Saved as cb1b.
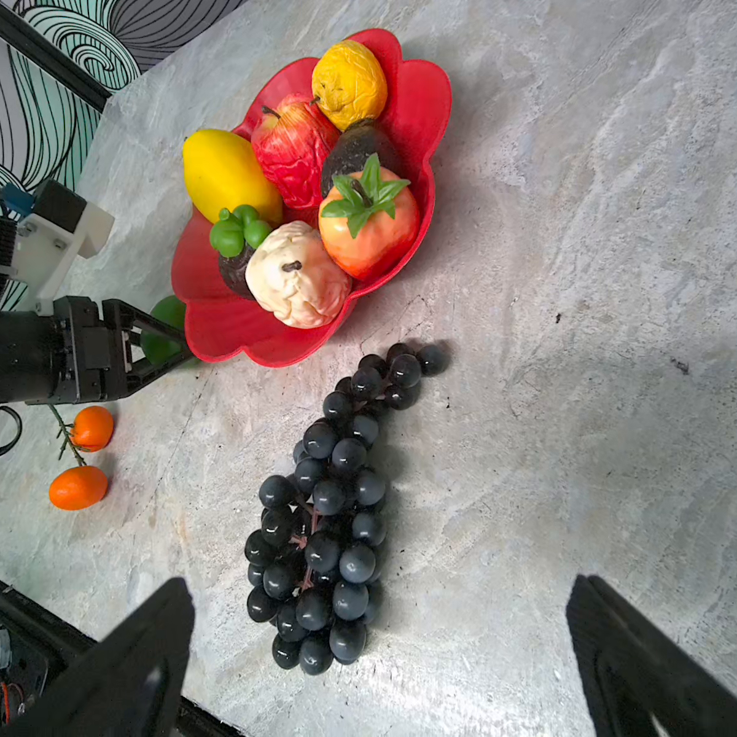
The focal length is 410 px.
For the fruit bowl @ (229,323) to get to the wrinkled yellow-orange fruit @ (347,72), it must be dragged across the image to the right.
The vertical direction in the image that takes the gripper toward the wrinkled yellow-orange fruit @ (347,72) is up.
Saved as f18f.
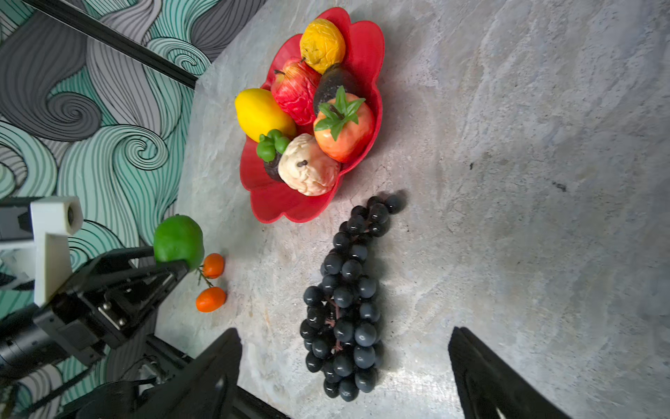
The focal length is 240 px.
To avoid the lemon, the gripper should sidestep right.
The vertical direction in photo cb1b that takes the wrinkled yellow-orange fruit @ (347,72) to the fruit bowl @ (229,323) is down.
